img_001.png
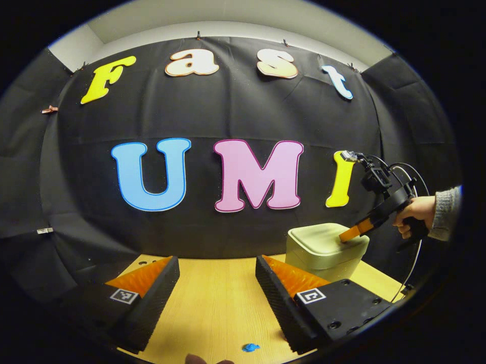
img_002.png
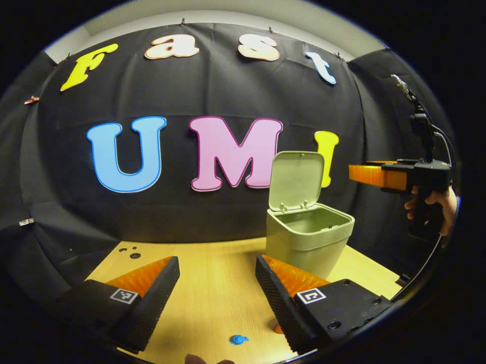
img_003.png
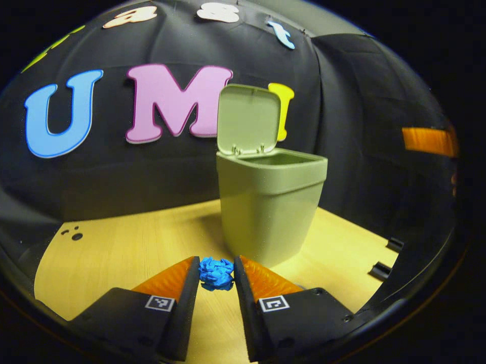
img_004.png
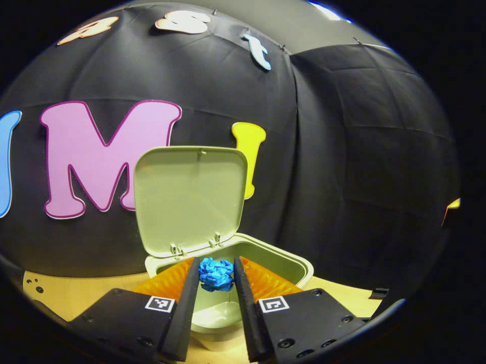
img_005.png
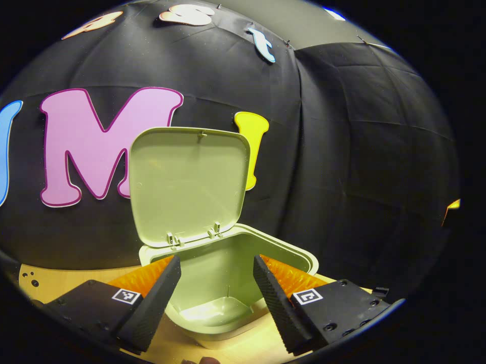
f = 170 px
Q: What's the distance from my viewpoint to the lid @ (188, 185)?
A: 21.9cm.
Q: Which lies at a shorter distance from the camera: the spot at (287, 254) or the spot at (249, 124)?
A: The spot at (287, 254).
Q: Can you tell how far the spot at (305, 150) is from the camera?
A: 72.7cm.
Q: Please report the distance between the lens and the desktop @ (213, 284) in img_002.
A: 43.0cm.
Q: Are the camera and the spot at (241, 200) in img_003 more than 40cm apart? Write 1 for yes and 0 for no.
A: 0
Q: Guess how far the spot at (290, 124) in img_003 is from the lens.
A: 71.0cm.
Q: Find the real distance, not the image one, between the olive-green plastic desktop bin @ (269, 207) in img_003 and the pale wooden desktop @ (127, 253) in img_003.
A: 40.2cm.
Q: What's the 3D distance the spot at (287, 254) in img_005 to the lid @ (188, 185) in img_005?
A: 18.8cm.
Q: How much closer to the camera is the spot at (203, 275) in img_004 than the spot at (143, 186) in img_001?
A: 39.5cm.
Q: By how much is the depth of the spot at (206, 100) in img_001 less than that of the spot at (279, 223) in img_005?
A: 28.2cm.
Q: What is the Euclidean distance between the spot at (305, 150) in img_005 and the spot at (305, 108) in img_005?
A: 24.5cm.
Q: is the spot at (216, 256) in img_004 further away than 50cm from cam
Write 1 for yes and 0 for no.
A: 0
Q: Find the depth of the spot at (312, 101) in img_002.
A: 62.8cm.
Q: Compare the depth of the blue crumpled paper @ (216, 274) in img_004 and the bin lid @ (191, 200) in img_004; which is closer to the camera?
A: The blue crumpled paper.
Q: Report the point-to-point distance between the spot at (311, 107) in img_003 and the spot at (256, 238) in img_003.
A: 82.4cm.
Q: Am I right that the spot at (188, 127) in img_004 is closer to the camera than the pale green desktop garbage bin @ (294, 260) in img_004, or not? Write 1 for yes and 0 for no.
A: 0
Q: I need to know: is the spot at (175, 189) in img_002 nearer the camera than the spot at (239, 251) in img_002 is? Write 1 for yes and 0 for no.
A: 1
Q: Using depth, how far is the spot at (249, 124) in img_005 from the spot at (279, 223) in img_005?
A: 58.9cm.
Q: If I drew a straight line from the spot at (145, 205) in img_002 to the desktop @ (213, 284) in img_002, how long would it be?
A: 41.1cm.
